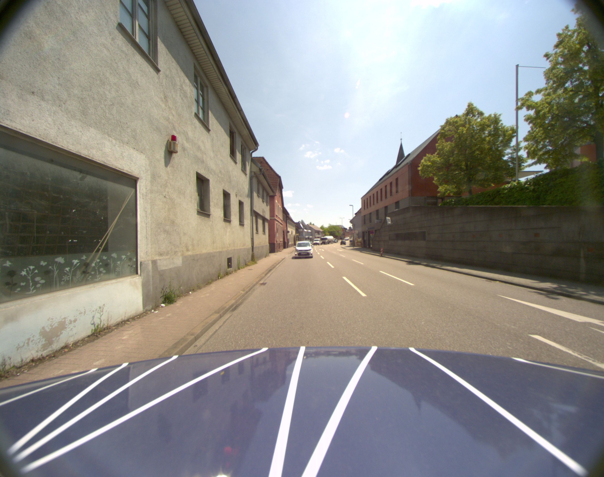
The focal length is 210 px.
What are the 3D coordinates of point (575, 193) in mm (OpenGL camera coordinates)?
(11258, 1935, -8754)

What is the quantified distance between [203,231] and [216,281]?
1.93 meters

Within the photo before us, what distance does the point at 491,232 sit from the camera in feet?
33.0

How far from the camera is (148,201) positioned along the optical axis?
4.33 metres

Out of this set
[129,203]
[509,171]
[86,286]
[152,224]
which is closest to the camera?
[86,286]

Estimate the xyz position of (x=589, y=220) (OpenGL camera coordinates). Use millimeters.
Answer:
(8886, 618, -6591)

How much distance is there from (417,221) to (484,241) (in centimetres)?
653

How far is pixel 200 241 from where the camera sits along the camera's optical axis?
6577 mm

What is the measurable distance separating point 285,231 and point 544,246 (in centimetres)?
3348

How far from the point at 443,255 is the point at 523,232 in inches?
203

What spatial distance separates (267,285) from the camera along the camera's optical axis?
26.3ft

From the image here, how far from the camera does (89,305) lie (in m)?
3.08

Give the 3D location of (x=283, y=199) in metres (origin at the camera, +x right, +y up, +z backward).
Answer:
(-3.00, 6.38, -33.13)

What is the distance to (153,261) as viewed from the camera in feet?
14.7

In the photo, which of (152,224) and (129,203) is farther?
(152,224)

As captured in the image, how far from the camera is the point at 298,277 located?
950cm

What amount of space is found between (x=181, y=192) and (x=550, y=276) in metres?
12.5

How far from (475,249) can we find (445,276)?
2.94 metres

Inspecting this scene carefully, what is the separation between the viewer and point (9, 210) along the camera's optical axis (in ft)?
8.50

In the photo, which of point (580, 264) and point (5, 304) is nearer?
point (5, 304)

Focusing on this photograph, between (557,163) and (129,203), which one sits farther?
(557,163)

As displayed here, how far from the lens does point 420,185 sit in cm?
2217

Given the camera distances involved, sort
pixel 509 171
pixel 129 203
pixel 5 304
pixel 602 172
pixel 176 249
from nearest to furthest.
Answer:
pixel 5 304, pixel 129 203, pixel 176 249, pixel 602 172, pixel 509 171
